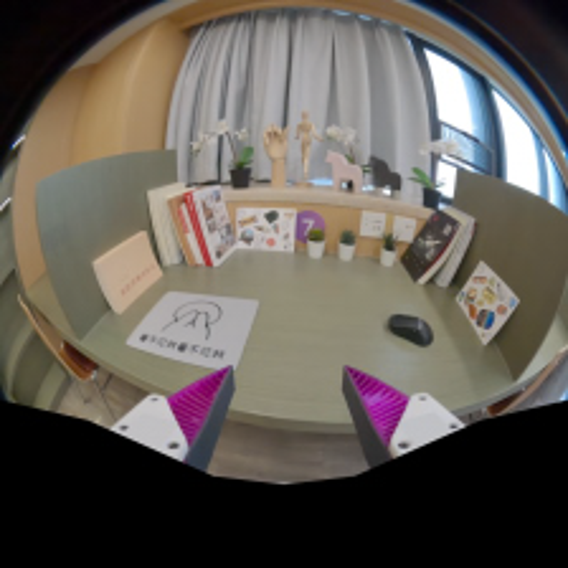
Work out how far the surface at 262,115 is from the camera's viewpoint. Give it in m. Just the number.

0.801

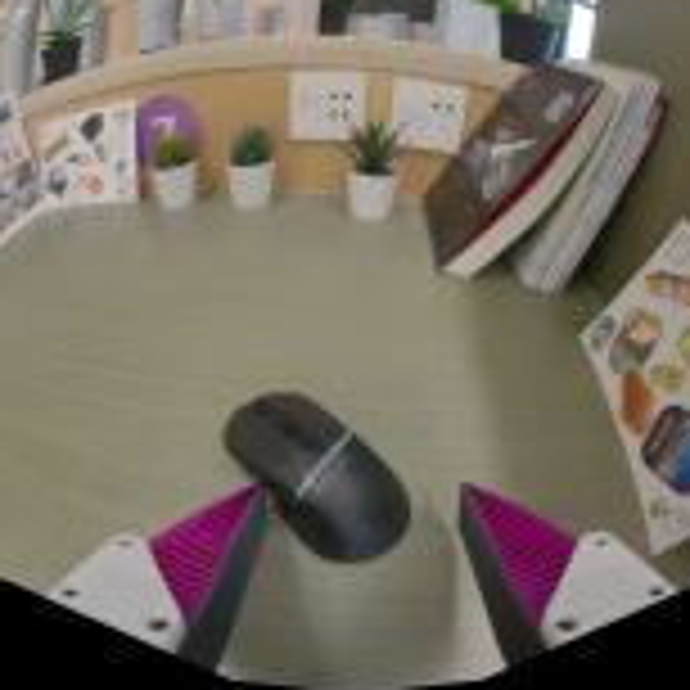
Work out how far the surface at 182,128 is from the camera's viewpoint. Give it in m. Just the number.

0.420

